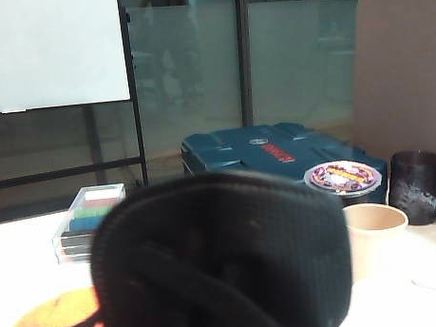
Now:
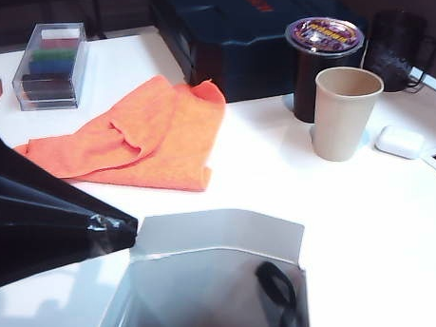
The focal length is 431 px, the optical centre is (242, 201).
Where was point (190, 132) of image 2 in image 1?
hidden
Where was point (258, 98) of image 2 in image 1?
hidden
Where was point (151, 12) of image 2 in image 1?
[185, 171]
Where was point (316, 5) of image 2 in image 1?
[335, 152]
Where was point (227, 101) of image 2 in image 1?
hidden
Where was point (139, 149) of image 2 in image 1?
hidden
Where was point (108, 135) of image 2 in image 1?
hidden
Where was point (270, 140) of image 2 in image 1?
hidden
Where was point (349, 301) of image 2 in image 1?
out of view
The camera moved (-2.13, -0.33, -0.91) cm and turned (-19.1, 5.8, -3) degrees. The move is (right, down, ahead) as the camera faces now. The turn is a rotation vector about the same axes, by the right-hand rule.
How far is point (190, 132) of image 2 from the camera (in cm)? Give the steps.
Same point in image 1: hidden, so can't triangulate
Estimated depth: about 55.1 cm
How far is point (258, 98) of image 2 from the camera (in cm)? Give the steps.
Same point in image 1: hidden, so can't triangulate
Estimated depth: about 64.0 cm
